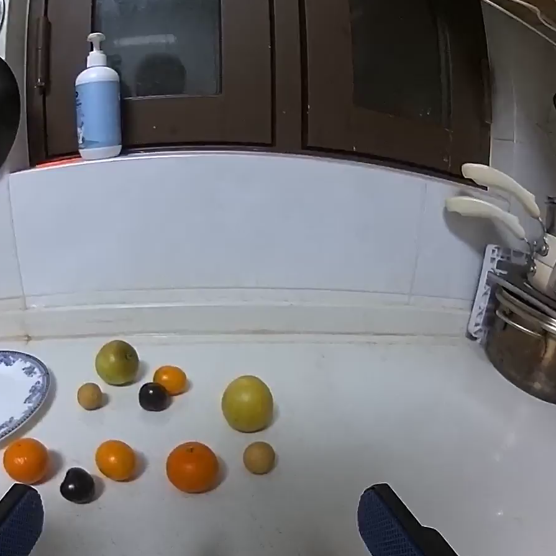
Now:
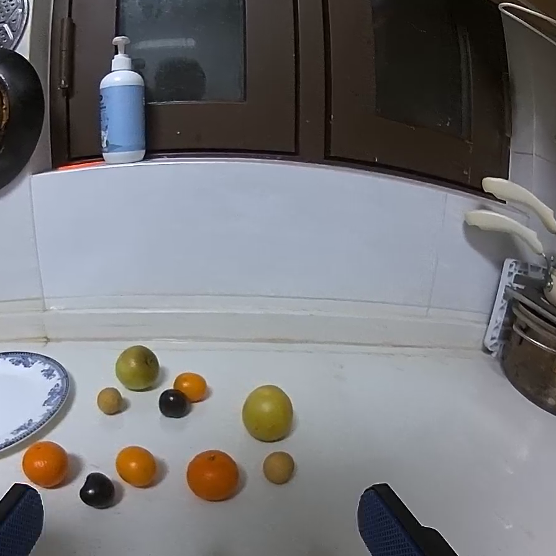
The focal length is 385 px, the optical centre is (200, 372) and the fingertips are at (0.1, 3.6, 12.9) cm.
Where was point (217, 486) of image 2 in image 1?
[197, 478]
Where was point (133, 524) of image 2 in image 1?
[115, 518]
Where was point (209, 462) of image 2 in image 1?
[188, 454]
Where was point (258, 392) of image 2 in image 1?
[237, 382]
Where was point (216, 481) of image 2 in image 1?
[196, 473]
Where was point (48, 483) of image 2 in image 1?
[29, 479]
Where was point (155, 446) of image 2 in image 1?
[135, 440]
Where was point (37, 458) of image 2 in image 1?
[18, 455]
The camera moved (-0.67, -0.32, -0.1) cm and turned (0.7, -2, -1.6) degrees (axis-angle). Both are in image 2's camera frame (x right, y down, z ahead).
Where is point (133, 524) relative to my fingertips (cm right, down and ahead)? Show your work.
Match in image 1: (115, 518)
Lens distortion: too large to triangulate
Estimated depth ≈ 27.1 cm
Right of the camera ≈ -5.0 cm
Down from the camera ≈ 11.4 cm
From the fingertips = (right, down, depth) − fingertips = (-5.0, 11.4, 27.1) − (0.1, 3.6, 12.9) = (-5.1, 7.8, 14.2) cm
Between the fingers? no
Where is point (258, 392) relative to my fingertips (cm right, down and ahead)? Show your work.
Match in image 1: (237, 382)
Lens distortion: small
Without the rotation = (237, 382) rotated by (-0.7, 2, 1.6) degrees = (250, 388)
Parallax in x = 250 − 258 = -8 px, too small to triangulate
Estimated depth ≈ 34.7 cm
Right of the camera = (x − centre x) × depth / focal length = (258 − 200) × 34.7 / 385 = 5.2 cm
Down from the camera = (y − centre y) × depth / focal length = (392 − 372) × 34.7 / 385 = 1.8 cm
From the fingertips = (right, down, depth) − fingertips = (5.2, 1.8, 34.7) − (0.1, 3.6, 12.9) = (5.1, -1.8, 21.8) cm
Between the fingers? no
